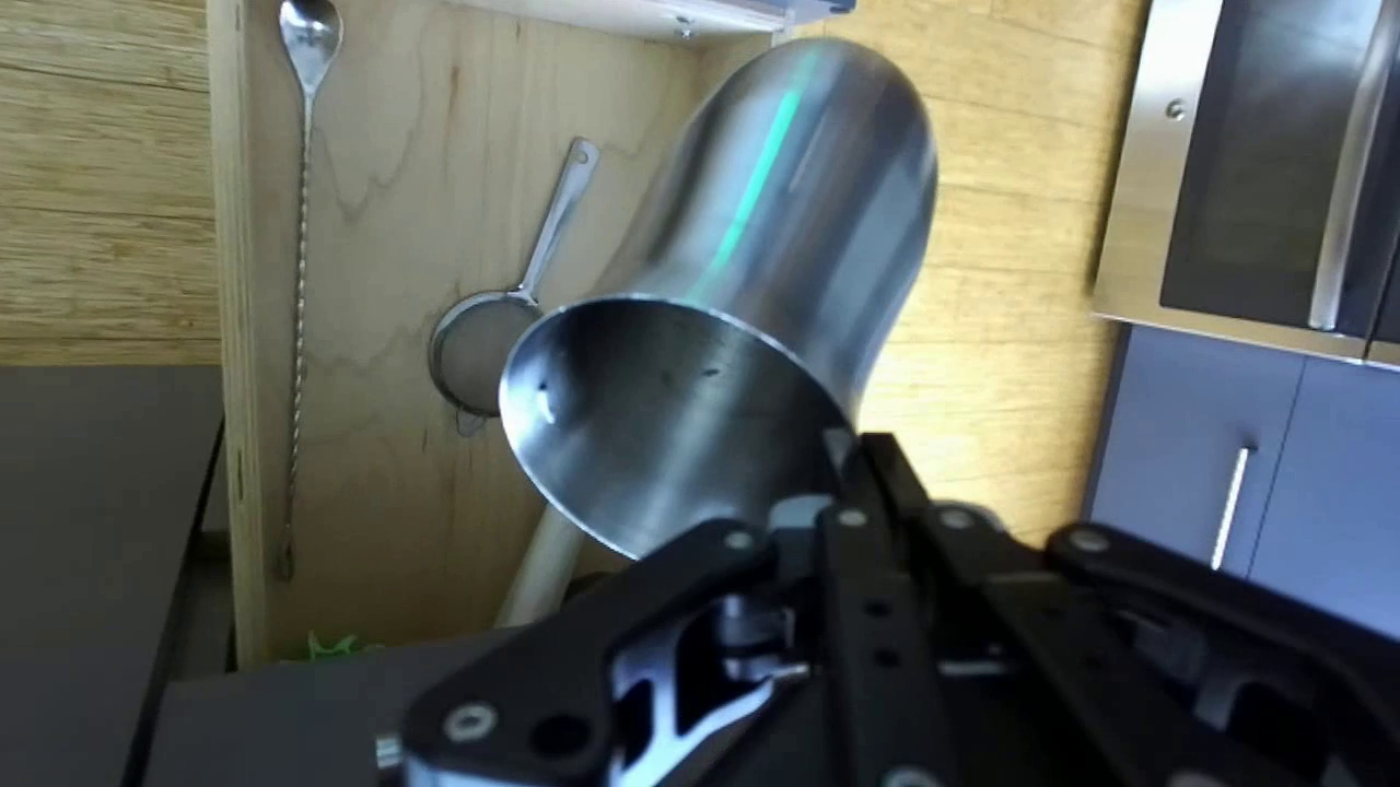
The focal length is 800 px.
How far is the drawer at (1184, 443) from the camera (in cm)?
142.4
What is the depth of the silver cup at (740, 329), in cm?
18.1
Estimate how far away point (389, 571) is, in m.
0.490
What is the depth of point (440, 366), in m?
0.467
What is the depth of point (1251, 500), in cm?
131.4
